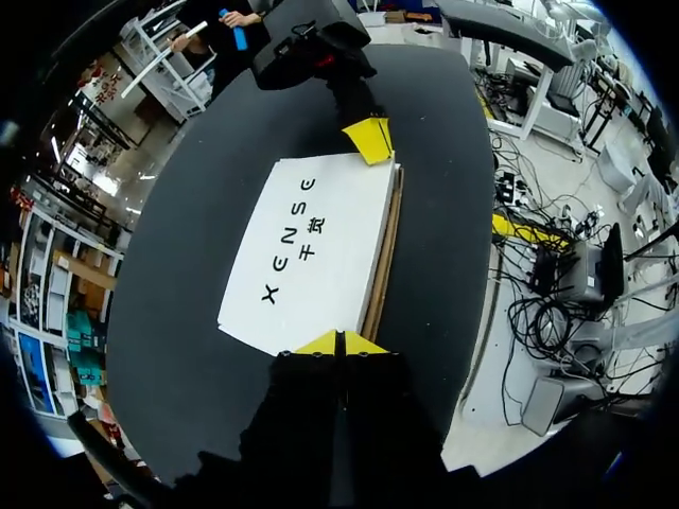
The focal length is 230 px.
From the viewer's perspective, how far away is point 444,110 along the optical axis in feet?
0.86

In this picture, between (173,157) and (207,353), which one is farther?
(173,157)

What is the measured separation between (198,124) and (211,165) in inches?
9.83

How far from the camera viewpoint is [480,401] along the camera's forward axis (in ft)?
1.96

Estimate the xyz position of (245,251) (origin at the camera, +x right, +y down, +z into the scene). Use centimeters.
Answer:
(-8.8, 0.2, 19.3)

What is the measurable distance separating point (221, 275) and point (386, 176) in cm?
22.3

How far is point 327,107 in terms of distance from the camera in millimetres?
314

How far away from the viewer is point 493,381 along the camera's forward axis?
60.9 cm

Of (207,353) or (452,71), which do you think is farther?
(452,71)

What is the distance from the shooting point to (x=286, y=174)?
226 mm

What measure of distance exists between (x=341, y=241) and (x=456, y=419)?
3.193 feet

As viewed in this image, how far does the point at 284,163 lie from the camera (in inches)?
9.23

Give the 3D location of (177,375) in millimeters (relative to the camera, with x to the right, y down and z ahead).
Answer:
(-236, 183, 219)

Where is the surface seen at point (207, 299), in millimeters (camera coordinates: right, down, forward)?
(-172, 65, 246)

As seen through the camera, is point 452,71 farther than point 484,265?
Yes

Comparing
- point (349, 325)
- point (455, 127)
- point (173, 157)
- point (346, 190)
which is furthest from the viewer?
point (173, 157)

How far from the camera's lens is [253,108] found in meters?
0.38

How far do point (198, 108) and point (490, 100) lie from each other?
3203mm

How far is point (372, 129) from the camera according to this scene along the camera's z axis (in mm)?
149

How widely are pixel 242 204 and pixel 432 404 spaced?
32.5 centimetres

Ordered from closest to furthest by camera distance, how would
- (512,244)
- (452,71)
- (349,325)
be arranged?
(349,325)
(452,71)
(512,244)

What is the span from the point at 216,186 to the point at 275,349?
286 millimetres

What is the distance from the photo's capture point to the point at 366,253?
0.15 metres
